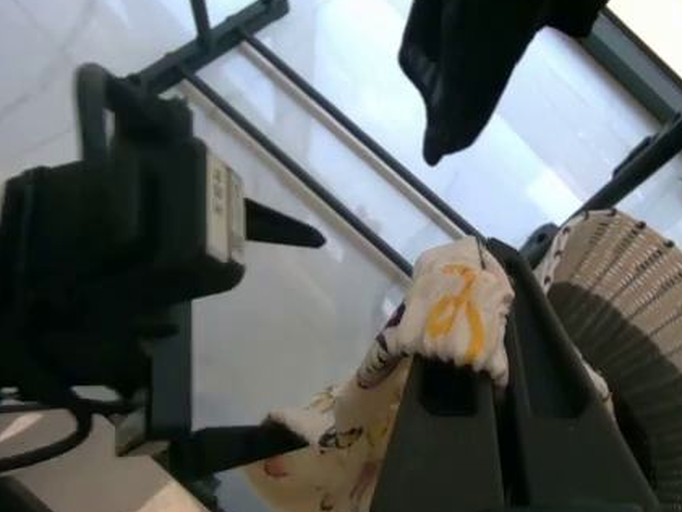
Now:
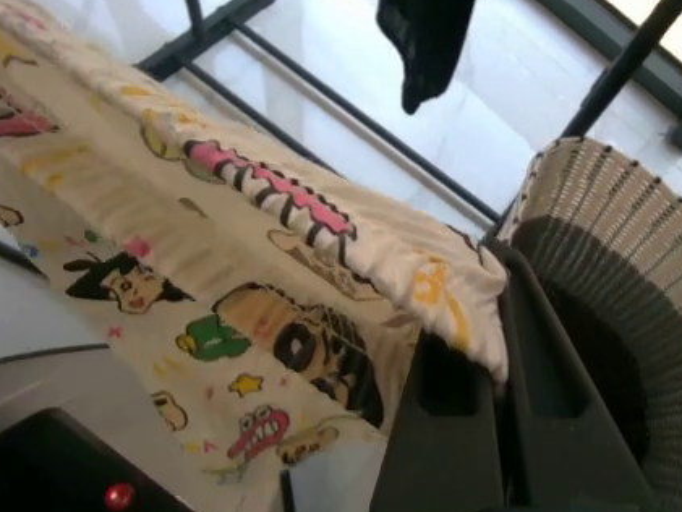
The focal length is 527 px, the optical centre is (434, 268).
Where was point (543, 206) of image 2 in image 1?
[563, 274]
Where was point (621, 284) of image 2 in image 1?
[639, 358]
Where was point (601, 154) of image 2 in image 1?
[633, 230]
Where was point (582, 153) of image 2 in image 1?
[612, 226]
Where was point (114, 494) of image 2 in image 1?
out of view
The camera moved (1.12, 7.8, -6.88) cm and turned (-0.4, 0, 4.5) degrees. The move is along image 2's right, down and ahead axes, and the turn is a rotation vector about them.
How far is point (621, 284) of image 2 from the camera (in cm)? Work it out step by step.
Same point in image 1: (639, 358)
Lens distortion: small
Corrected for the turn = (639, 358) rotated by (0.4, 0, -4.5) degrees = (645, 338)
Shift in y = 338 − 284 = 54 px
Pixels from centre = 338 − 268 = 70 px
Depth = (focal length × move down − pixels from centre × move ahead) ÷ shift = (527 × 7.8 − 70 × (-6.88)) ÷ 54 = (4110.6 − (-481.6)) ÷ 54 = 4592.2 ÷ 54 = 85.0 cm
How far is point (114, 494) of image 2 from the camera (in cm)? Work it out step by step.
Same point in image 1: out of view, so can't triangulate
Estimated depth ≈ 56.7 cm
